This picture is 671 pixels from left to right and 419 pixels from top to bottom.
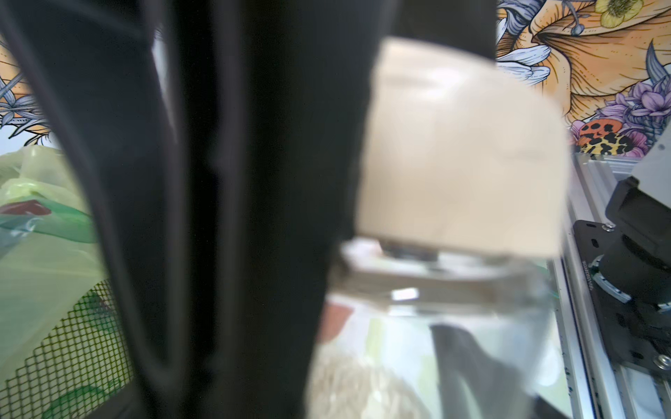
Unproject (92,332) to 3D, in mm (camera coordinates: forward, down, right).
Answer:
(152, 79, -153)

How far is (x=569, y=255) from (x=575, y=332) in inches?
4.17

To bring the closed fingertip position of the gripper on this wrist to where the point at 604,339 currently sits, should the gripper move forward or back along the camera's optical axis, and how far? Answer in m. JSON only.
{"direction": "forward", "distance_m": 0.157}

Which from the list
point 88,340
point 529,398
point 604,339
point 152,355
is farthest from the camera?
point 604,339

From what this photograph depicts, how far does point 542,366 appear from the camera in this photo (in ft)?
0.81

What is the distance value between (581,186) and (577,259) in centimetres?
17.9

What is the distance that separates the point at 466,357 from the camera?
0.08 meters

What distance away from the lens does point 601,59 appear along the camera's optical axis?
0.40m

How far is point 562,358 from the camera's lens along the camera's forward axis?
0.25 m

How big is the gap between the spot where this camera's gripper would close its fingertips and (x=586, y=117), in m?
0.64

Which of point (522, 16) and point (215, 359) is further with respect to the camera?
point (522, 16)

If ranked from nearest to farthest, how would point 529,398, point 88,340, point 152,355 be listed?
point 152,355, point 529,398, point 88,340

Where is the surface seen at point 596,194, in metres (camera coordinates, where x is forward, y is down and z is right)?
(0.401, -0.014, 0.458)

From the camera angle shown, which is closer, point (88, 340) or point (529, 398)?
point (529, 398)

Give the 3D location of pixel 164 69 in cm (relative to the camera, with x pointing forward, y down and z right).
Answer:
(3.4, -1.8, -2.4)

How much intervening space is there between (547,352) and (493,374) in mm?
291

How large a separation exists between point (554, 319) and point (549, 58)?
42.6cm

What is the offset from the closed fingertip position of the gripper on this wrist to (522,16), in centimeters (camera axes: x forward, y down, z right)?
(31.8, -35.8, 34.3)

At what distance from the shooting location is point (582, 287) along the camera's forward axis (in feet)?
0.96

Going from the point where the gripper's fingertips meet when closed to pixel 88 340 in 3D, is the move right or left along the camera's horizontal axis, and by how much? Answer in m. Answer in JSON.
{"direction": "left", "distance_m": 0.153}

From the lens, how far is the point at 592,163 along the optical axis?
0.46 meters

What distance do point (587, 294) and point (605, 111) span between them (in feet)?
1.17

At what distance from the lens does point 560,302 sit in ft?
0.94

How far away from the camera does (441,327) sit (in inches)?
4.00

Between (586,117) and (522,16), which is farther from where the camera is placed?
(586,117)

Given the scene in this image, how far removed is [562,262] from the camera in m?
0.32

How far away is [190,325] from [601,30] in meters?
0.64
